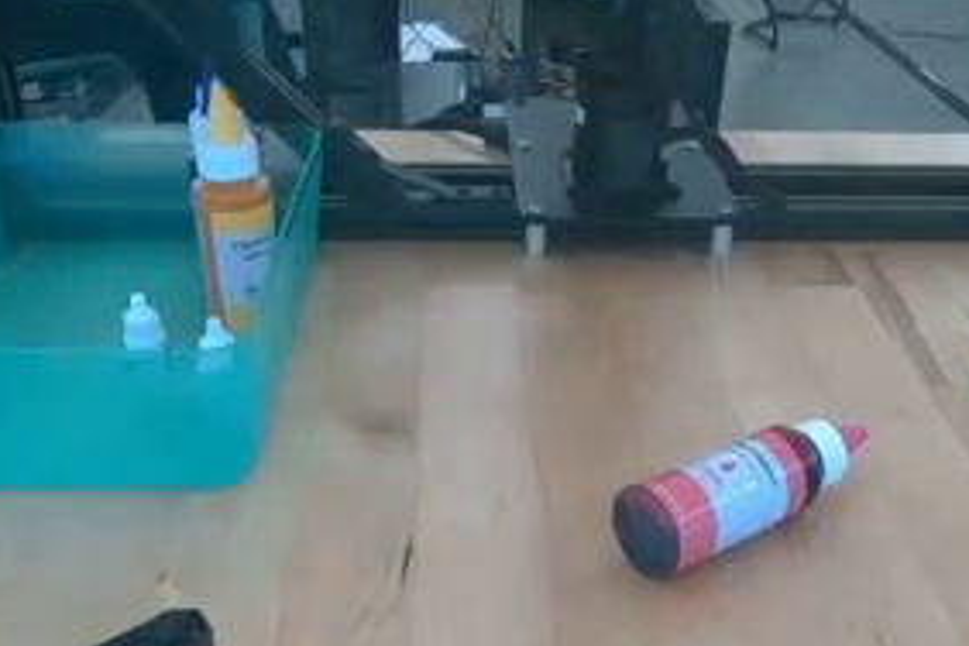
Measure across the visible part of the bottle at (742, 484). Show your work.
Actual size ~ 3.3 cm
Opposite edges: (725, 450), (765, 530)
Apparent size = sqrt((765 - 725)**2 + (530 - 450)**2) = 89 px
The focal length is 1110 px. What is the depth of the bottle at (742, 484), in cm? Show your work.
Distance from the camera = focal length * actual size / apparent size = 1110 * 3.3 / 89 = 41.2 cm
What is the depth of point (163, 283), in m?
0.59
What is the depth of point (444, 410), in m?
0.50
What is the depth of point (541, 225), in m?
0.63
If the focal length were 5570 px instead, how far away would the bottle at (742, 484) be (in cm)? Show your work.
Distance from the camera = focal length * actual size / apparent size = 5570 * 3.3 / 89 = 206.5 cm
